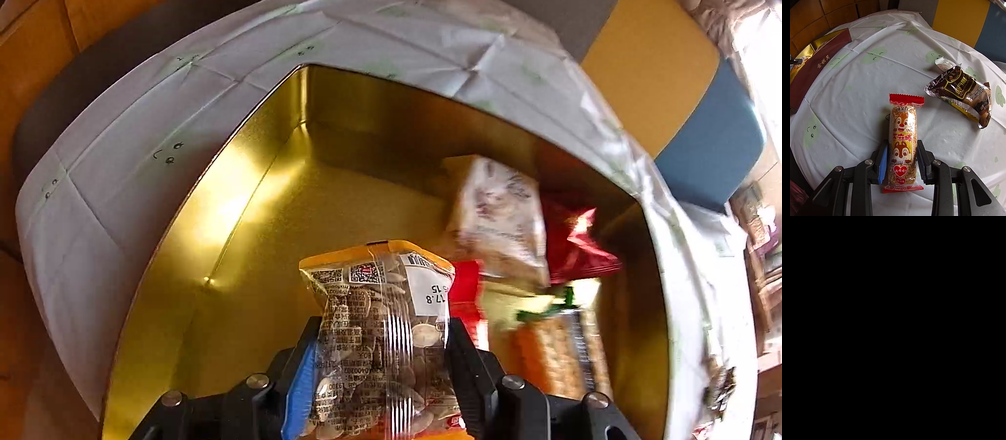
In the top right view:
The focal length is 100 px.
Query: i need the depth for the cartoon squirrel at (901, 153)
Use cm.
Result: I'd estimate 9.3 centimeters.
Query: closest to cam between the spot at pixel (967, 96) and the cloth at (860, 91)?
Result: Looks like the spot at pixel (967, 96).
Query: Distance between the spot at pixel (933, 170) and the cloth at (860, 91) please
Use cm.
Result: I get 14.6 centimeters.
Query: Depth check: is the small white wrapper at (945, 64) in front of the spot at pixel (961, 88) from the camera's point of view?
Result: No
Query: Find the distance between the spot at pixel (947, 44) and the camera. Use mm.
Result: 225 millimeters from the camera.
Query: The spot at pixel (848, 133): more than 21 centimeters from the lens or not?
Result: No
